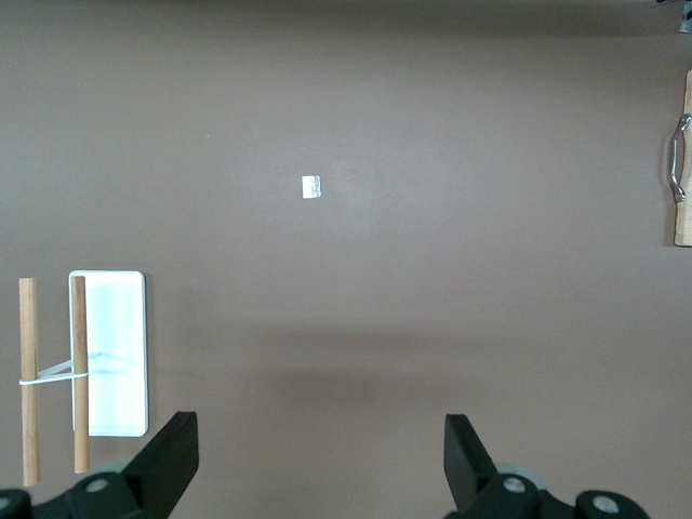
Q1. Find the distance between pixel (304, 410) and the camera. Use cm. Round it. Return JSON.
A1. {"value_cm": 60}

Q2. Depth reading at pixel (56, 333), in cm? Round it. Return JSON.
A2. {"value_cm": 60}

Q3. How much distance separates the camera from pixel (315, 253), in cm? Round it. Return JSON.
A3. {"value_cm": 59}

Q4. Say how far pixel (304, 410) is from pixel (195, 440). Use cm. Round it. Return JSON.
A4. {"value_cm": 47}

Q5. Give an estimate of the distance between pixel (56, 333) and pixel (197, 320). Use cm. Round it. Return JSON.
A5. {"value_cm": 21}

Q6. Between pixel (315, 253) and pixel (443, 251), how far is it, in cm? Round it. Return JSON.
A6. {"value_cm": 18}

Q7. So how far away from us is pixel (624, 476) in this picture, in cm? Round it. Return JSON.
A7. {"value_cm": 59}

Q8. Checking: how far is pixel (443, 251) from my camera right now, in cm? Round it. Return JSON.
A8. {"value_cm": 58}

